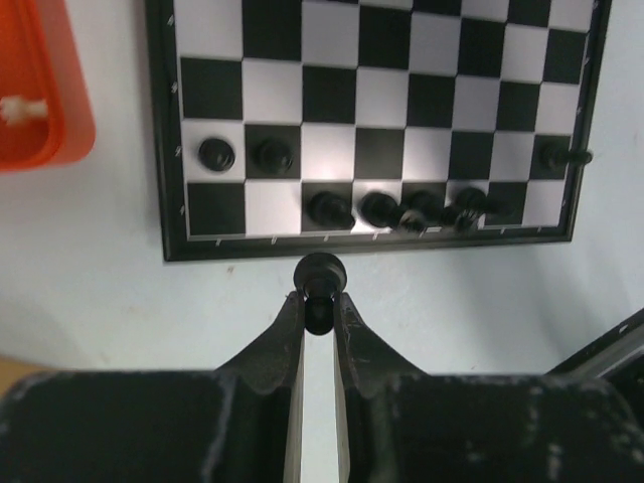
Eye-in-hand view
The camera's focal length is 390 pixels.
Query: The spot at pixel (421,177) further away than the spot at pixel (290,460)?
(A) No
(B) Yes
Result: B
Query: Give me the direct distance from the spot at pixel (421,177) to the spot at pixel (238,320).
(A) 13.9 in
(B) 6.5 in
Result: B
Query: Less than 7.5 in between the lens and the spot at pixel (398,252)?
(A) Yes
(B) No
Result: B
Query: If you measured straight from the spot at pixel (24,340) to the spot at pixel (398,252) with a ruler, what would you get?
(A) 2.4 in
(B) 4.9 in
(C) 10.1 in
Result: C
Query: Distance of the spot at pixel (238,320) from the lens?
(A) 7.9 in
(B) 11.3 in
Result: B
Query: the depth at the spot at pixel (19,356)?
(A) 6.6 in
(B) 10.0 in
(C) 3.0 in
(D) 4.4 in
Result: B
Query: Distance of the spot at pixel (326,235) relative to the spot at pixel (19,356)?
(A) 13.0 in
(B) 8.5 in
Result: B
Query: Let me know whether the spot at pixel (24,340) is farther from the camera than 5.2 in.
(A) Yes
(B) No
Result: A
